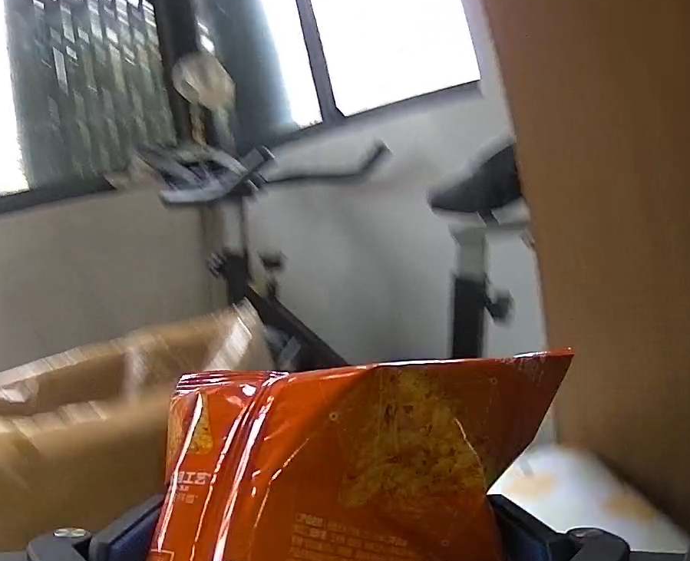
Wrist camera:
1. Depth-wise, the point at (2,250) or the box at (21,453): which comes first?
Measured from the camera, the closer of the point at (2,250) and the box at (21,453) is the box at (21,453).
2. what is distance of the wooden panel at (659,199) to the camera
The estimated depth of the wooden panel at (659,199) from the camera is 50.7 cm.
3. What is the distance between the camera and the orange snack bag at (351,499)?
Looking through the camera, the orange snack bag at (351,499) is about 10.0 cm away.
